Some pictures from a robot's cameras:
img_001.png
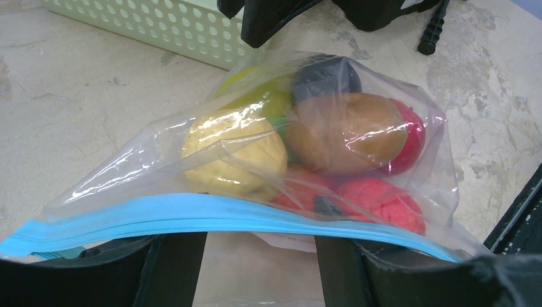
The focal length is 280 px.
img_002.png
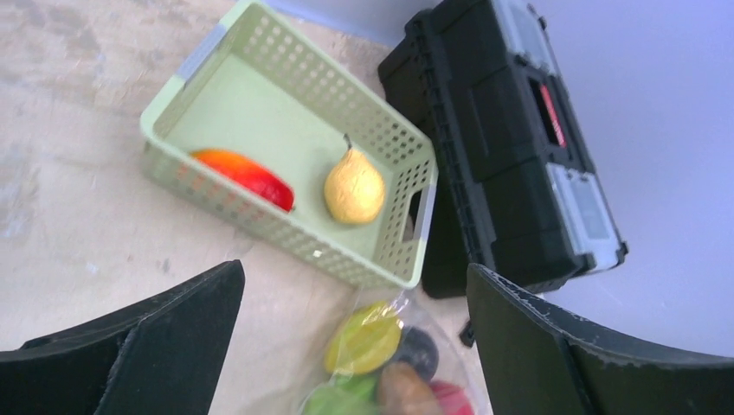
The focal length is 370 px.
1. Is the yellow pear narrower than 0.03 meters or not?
No.
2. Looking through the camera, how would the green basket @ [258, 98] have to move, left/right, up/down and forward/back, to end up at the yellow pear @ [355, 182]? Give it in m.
Right by 0.117 meters, down by 0.101 meters, back by 0.027 meters.
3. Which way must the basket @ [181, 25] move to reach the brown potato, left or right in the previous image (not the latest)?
Right.
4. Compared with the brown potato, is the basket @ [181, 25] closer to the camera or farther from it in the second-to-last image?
Farther.
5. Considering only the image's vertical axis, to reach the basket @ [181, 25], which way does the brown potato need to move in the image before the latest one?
Up.
